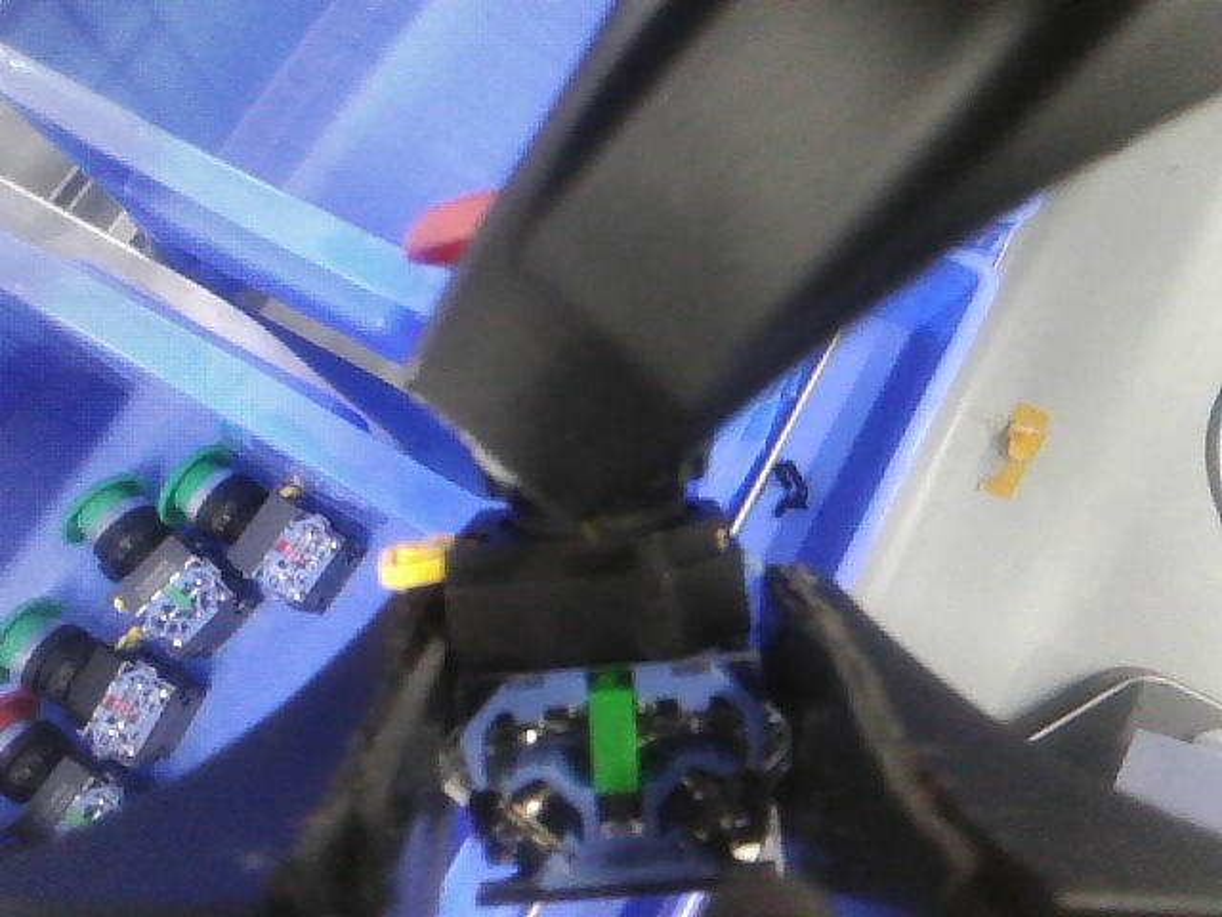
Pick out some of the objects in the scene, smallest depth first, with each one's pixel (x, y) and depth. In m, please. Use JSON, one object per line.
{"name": "small black part", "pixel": [514, 602], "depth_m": 0.100}
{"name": "red plastic part", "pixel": [442, 235], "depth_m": 0.102}
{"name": "yellow plastic part", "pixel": [403, 566], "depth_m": 0.108}
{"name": "small black part", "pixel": [27, 763], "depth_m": 0.356}
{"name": "black motor with green cap", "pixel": [132, 711], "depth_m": 0.359}
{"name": "red plastic part", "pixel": [16, 705], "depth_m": 0.365}
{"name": "black motor with green cap", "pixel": [180, 598], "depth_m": 0.369}
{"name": "black motor with green cap", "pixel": [293, 553], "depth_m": 0.370}
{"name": "small black part", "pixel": [138, 532], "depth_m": 0.378}
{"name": "small black part", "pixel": [231, 505], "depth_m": 0.379}
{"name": "small black part", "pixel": [797, 491], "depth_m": 0.940}
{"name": "yellow plastic part", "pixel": [1028, 426], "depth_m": 1.148}

